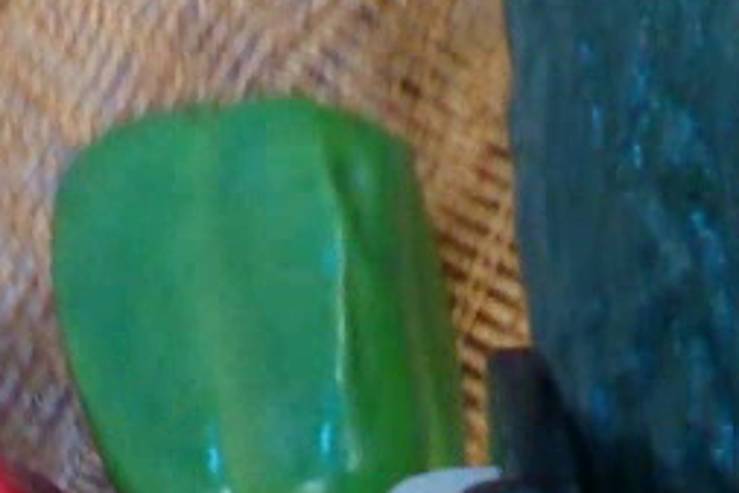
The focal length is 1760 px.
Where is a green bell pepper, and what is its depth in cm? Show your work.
Pixel: (246, 249)
Edge pixels: (72, 361), (441, 284)
Size in pixels = √((441 − 72)² + (361 − 284)²) = 377 px
Actual size ≈ 6.7 cm
Distance from the camera = focal length × actual size / size in pixels = 1760 × 6.7 / 377 = 31.3 cm
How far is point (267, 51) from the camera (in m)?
0.375
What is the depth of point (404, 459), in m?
0.298
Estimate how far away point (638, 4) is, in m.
0.147
